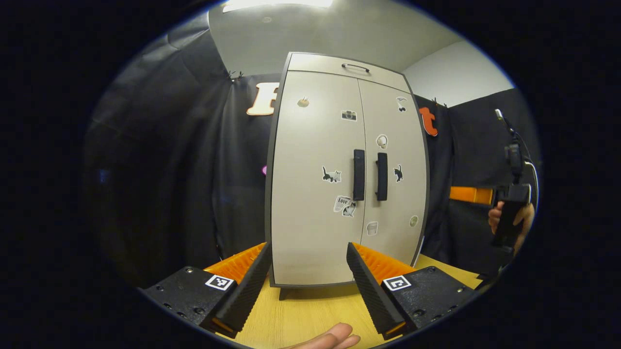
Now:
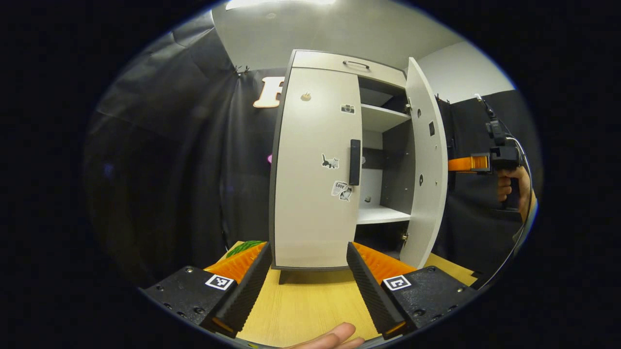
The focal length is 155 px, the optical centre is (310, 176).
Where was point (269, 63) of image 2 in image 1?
[264, 69]
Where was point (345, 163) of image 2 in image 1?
[348, 175]
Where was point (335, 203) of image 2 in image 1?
[338, 219]
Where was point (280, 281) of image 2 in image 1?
[280, 297]
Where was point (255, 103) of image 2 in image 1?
[248, 111]
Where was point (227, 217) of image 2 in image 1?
[222, 230]
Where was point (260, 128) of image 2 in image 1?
[253, 137]
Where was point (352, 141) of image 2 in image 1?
[356, 152]
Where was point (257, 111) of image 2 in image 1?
[250, 118]
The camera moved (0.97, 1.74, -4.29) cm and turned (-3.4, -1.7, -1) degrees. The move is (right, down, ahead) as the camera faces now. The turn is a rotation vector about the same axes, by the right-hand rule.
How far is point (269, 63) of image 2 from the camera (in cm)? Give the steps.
Same point in image 1: (264, 69)
Lens distortion: too large to triangulate
Depth: about 82.0 cm
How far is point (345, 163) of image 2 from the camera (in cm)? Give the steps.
Same point in image 1: (348, 175)
Lens distortion: small
With the camera's turn undone = (348, 175) rotated by (3.4, 1.7, 1) degrees = (353, 166)
Parallax in x = 353 - 345 = 8 px, too small to triangulate
Depth: about 43.8 cm
